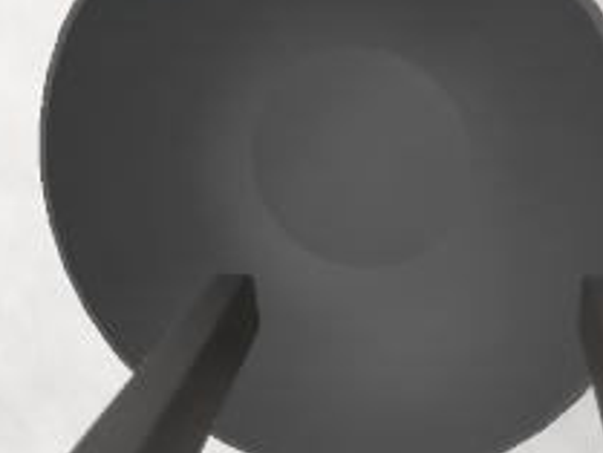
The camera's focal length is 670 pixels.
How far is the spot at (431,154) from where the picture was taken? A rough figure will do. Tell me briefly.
About 21 centimeters from the camera.
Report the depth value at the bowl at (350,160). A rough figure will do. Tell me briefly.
22 centimeters or so.
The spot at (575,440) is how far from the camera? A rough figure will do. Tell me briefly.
The camera is 24 centimeters from the spot at (575,440).
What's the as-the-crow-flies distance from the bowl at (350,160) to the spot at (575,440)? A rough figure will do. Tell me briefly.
Roughly 14 centimeters in a straight line.
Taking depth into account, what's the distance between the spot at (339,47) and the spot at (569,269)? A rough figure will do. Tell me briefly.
It's about 10 centimeters.
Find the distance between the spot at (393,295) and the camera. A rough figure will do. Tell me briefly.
About 23 centimeters.
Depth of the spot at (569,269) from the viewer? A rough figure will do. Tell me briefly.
About 18 centimeters.
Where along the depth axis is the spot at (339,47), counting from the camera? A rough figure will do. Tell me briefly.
It's roughly 21 centimeters from the lens.
